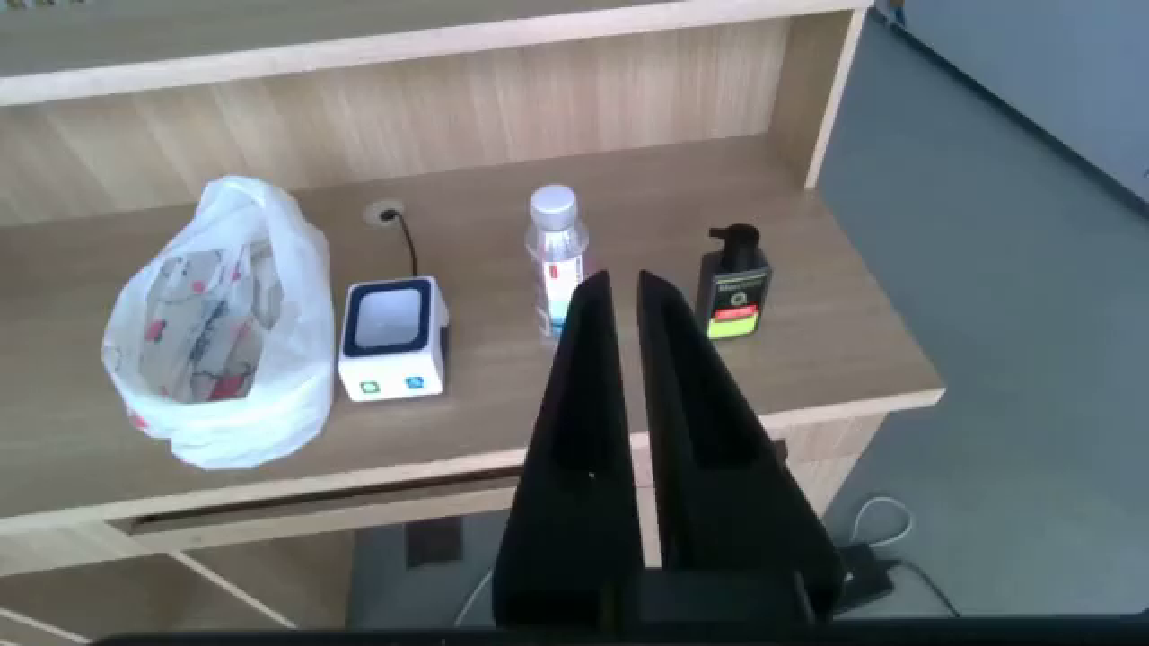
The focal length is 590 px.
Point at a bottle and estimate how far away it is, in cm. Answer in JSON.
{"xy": [557, 232], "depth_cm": 49.3}
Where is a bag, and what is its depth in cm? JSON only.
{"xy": [221, 323], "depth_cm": 67.3}
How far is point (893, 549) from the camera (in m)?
1.310
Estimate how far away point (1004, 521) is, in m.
1.339
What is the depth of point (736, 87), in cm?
83.1
